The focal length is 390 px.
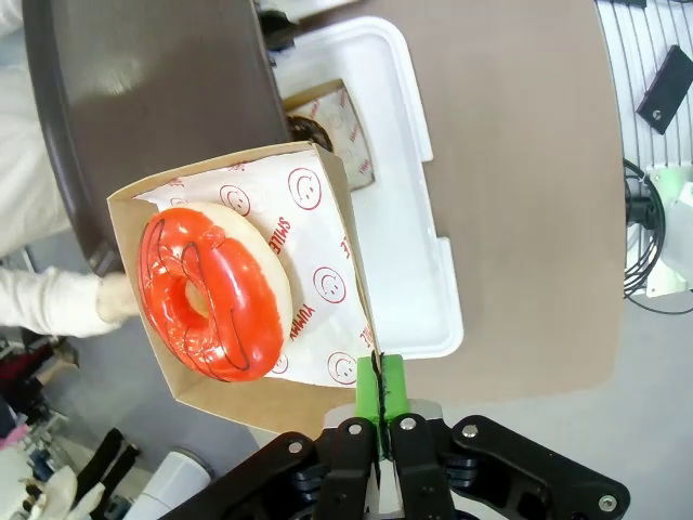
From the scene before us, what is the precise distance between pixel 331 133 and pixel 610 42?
46.3cm

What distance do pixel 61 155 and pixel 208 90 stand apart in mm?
245

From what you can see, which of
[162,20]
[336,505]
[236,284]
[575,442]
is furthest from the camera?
[575,442]

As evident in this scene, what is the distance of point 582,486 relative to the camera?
0.070 metres

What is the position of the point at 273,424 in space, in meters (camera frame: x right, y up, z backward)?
(-0.041, -0.090, -0.209)

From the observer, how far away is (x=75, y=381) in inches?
115.05

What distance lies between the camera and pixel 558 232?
0.456 metres

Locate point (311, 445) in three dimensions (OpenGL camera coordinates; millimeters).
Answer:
(-9, -49, -99)

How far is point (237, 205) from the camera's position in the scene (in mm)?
176

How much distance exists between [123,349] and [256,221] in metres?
2.690

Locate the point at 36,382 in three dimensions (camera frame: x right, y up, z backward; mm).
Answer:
(-2692, -1021, -2552)

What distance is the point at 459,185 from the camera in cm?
46.7

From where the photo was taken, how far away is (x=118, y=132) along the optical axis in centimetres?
35.0

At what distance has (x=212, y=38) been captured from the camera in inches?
10.80

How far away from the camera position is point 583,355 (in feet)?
1.702

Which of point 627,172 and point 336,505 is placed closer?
point 336,505

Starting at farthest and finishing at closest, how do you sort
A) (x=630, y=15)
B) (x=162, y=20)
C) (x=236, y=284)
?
(x=630, y=15) > (x=162, y=20) > (x=236, y=284)

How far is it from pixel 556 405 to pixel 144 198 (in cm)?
153.4

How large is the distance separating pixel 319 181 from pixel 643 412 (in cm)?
173.1

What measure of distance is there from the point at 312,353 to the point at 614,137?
44.3 centimetres

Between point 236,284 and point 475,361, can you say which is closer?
point 236,284

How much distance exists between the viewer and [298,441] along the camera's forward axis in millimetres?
101
